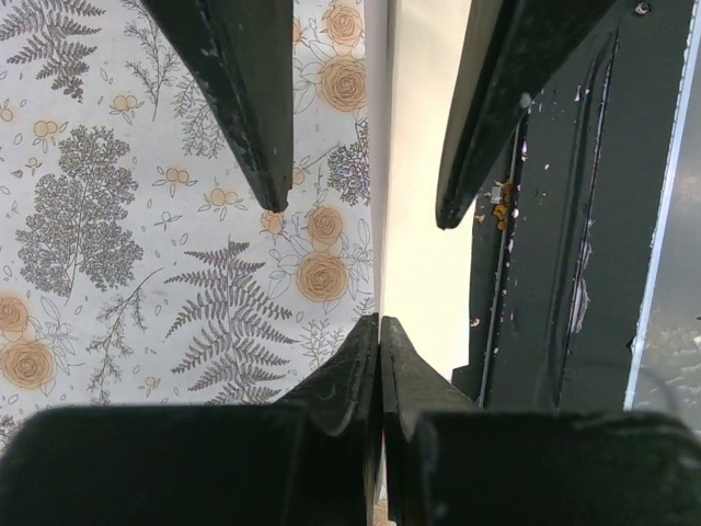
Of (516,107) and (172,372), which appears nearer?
(516,107)

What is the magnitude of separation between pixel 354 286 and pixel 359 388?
0.941ft

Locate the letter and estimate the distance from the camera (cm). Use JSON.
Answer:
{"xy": [421, 258], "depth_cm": 18.9}

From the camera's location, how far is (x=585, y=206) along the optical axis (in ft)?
1.19

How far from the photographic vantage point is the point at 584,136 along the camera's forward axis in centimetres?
35.6

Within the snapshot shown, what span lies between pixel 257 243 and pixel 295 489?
0.34 m

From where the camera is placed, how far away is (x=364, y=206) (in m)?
0.36

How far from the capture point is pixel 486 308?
0.38m

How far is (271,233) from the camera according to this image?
1.207 ft

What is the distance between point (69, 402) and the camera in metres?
0.39

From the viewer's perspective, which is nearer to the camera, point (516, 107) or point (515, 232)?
point (516, 107)

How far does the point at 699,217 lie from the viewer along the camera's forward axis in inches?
14.33

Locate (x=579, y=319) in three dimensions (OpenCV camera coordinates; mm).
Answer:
(189, 47, 374)

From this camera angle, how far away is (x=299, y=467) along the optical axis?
36 millimetres

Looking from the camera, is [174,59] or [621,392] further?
[621,392]

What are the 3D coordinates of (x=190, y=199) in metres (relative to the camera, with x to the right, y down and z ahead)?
(-0.120, -0.047, 0.364)

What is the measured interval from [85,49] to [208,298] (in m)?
0.20

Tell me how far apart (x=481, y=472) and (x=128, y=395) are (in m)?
0.41
